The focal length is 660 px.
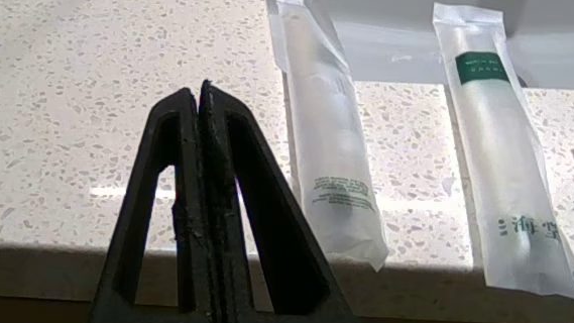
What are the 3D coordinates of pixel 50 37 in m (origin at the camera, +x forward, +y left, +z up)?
(0.375, 0.142, 0.075)

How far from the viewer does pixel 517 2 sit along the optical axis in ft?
2.30

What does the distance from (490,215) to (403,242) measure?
0.125ft

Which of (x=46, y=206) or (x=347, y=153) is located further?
(x=347, y=153)

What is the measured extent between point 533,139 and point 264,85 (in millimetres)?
133

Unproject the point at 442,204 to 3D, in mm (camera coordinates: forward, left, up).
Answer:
(318, -67, -19)

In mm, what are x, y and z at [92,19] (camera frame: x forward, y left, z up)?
(397, 122, 90)

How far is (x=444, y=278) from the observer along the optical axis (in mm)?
295

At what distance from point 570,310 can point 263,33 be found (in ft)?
0.71

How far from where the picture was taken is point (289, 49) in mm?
386

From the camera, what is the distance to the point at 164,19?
1.336ft

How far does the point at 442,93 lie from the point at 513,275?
0.13 m

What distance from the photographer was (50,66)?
13.98 inches

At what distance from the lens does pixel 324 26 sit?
0.41m

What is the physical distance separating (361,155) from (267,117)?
5.5 cm

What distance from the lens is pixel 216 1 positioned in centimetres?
43.0

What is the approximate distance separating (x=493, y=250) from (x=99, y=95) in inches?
7.96

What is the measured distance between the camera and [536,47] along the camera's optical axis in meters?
0.71

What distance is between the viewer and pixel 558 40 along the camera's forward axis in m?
0.72
